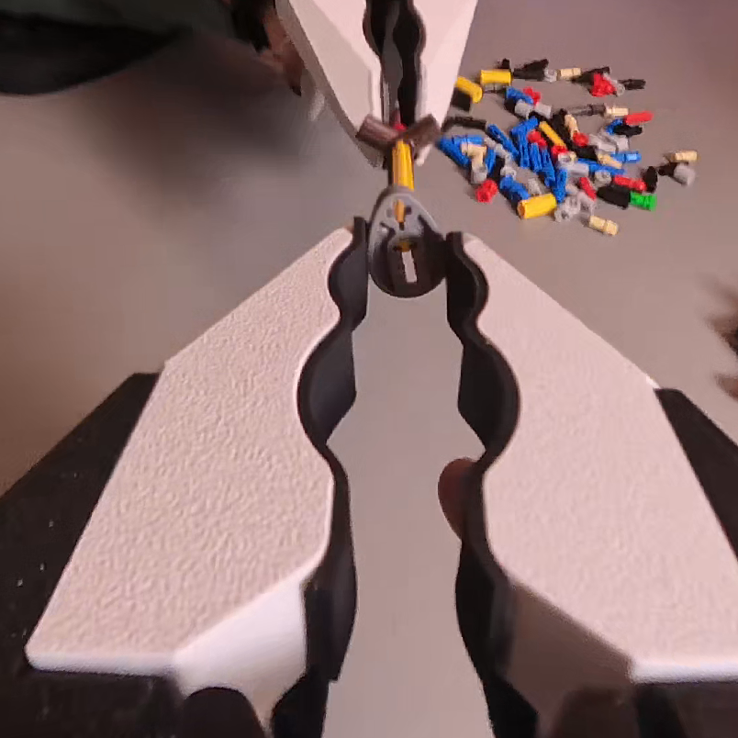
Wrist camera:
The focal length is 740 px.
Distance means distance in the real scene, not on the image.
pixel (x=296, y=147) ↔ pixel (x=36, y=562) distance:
0.292 m
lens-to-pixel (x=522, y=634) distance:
0.073 m
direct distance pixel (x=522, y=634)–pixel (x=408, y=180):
0.133 m
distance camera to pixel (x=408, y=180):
0.183 m
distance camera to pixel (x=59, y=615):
0.071 m
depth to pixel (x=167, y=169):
0.325 m
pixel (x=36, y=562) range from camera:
0.076 m
